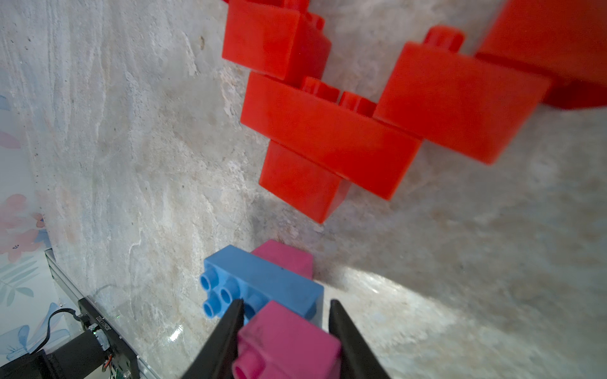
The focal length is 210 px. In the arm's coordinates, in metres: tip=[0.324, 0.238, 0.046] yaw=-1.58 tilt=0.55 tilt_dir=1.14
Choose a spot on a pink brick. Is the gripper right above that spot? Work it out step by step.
Pink brick: at (285, 348)
Going straight down, the gripper lands at: (292, 311)
Error right in the image: about 0.009 m (measured in the arm's xy plane; from this camera angle, the point appears left of the landing spot)
Error up in the image: about 0.007 m (measured in the arm's xy plane; from this camera angle, the point appears below the landing spot)
Image right, in the arm's axes = (cos(yaw), sin(yaw)) = (cos(-1.58), sin(-1.58)) = (-0.009, -1.000)
Image up, in the arm's axes = (-sin(yaw), cos(yaw)) = (1.000, -0.009)
Move = error right * image right + error up * image up = 0.009 * (-0.009, -1.000) + 0.007 * (1.000, -0.009) = (0.007, -0.009) m
New position = tip + move = (0.324, 0.238) + (0.007, -0.009) = (0.331, 0.229) m
Distance to move = sqrt(0.007^2 + (-0.009)^2) = 0.011 m
Lined up (within 0.02 m)? 0.011 < 0.02, so yes
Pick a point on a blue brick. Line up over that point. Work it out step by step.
Blue brick: at (239, 275)
Going straight down, the gripper lands at: (292, 311)
Error right in the image: about -0.028 m
Error up in the image: about 0.010 m
Image right, in the arm's axes = (cos(yaw), sin(yaw)) = (cos(-1.58), sin(-1.58)) = (-0.009, -1.000)
Image up, in the arm's axes = (-sin(yaw), cos(yaw)) = (1.000, -0.009)
Move = error right * image right + error up * image up = -0.028 * (-0.009, -1.000) + 0.010 * (1.000, -0.009) = (0.010, 0.028) m
New position = tip + move = (0.324, 0.238) + (0.010, 0.028) = (0.334, 0.266) m
Distance to move = sqrt(0.010^2 + 0.028^2) = 0.030 m
Lined up to begin with (within 0.02 m)? 0.030 >= 0.02, so no
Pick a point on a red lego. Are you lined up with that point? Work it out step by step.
Red lego: at (275, 41)
Going straight down, the gripper lands at: (292, 311)
Error right in the image: about -0.008 m
Error up in the image: about 0.101 m
Image right, in the arm's axes = (cos(yaw), sin(yaw)) = (cos(-1.58), sin(-1.58)) = (-0.009, -1.000)
Image up, in the arm's axes = (-sin(yaw), cos(yaw)) = (1.000, -0.009)
Move = error right * image right + error up * image up = -0.008 * (-0.009, -1.000) + 0.101 * (1.000, -0.009) = (0.101, 0.007) m
New position = tip + move = (0.324, 0.238) + (0.101, 0.007) = (0.425, 0.245) m
Distance to move = sqrt(0.101^2 + 0.007^2) = 0.101 m
Lined up (within 0.02 m)? 0.101 >= 0.02, so no
